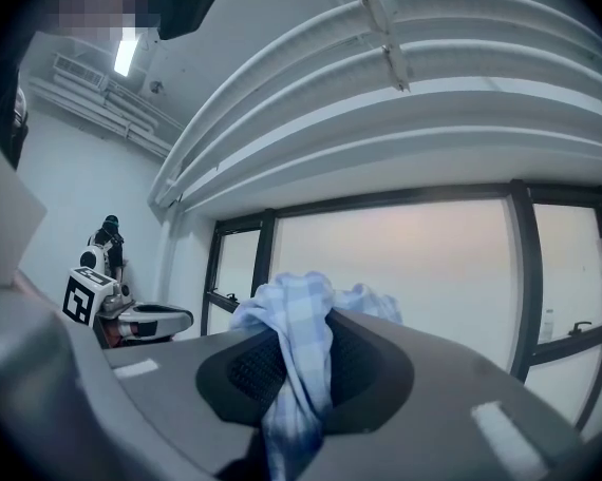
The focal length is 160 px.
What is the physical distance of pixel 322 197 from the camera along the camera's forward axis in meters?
1.020

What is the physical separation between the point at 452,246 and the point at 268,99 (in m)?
1.144

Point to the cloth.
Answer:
[297,327]

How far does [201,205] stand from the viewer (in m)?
1.680

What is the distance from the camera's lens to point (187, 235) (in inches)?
68.15

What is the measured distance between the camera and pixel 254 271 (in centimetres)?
126.0

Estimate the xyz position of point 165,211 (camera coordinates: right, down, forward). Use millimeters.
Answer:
(-2186, -466, 2131)

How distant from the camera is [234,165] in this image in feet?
3.607

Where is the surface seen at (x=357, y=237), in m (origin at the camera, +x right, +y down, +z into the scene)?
(0.343, -0.016, 0.932)

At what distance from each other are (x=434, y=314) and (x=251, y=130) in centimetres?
134.1

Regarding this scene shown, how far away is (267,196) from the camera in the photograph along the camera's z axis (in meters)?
1.088

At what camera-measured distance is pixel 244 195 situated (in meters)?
1.127

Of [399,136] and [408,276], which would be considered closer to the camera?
[399,136]

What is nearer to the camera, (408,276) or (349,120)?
(349,120)

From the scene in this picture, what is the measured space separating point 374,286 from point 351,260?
206 millimetres

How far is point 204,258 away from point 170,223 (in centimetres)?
87.7

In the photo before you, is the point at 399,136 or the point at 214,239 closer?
the point at 399,136

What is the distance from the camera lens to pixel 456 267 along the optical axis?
0.587m
